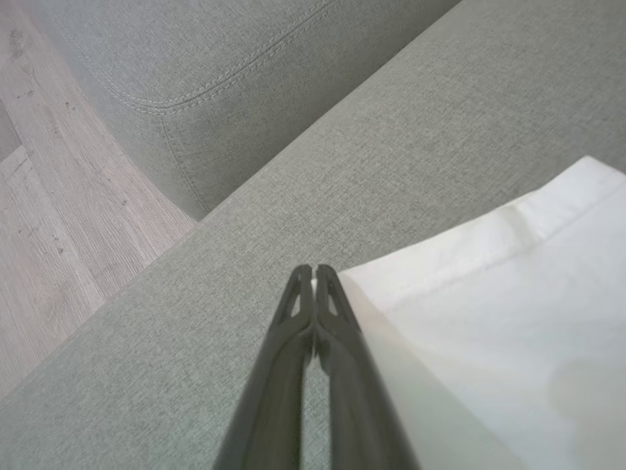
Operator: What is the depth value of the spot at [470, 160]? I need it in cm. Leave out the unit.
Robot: 16.5
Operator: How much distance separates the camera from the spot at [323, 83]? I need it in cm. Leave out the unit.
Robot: 30.5
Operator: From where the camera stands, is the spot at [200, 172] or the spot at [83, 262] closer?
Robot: spot at [200, 172]
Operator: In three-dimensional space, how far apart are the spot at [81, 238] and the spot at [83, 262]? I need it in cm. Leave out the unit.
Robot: 5.3
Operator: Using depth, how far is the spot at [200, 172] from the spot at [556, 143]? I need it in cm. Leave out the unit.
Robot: 27.1
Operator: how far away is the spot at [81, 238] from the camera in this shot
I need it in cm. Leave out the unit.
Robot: 64.9
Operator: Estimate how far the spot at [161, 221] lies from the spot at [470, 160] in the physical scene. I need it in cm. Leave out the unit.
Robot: 60.7
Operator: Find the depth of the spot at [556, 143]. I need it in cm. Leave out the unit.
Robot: 15.8
